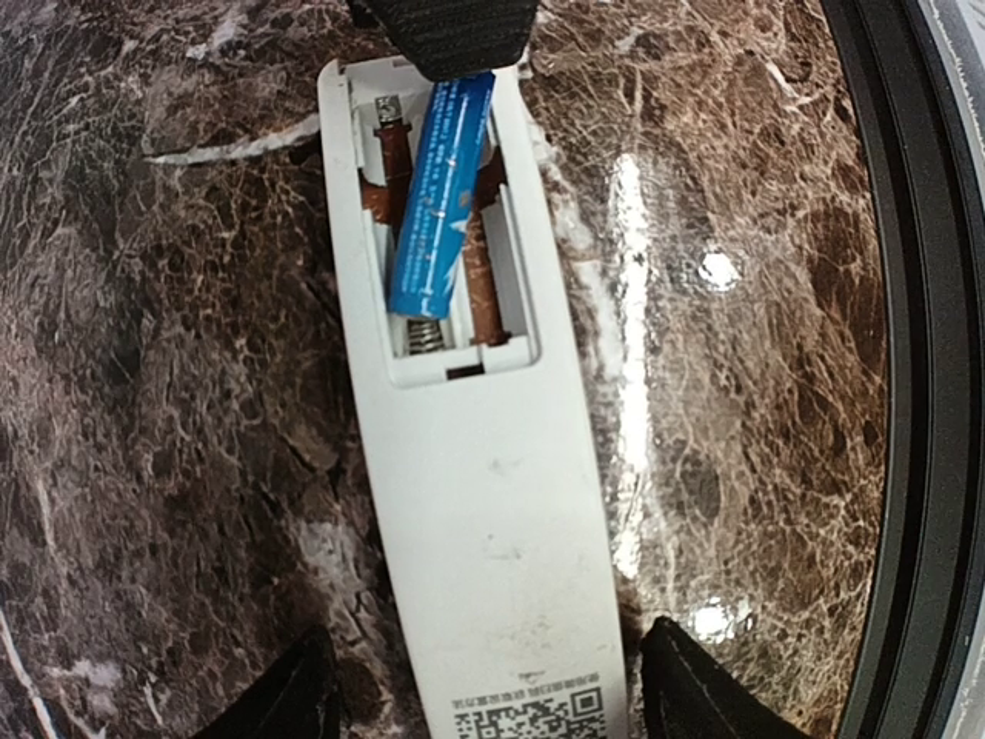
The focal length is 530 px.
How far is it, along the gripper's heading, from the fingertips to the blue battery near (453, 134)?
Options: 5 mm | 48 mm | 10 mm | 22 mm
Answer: 22 mm
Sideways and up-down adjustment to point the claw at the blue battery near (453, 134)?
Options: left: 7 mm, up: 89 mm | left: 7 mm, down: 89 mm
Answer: left: 7 mm, up: 89 mm
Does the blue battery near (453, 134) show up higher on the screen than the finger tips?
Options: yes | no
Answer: yes
